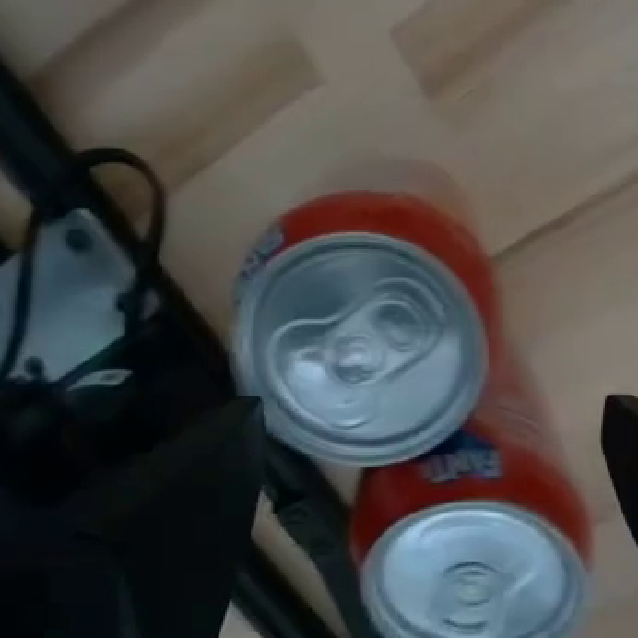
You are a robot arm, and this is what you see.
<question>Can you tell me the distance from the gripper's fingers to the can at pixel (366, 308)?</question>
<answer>31 mm.</answer>
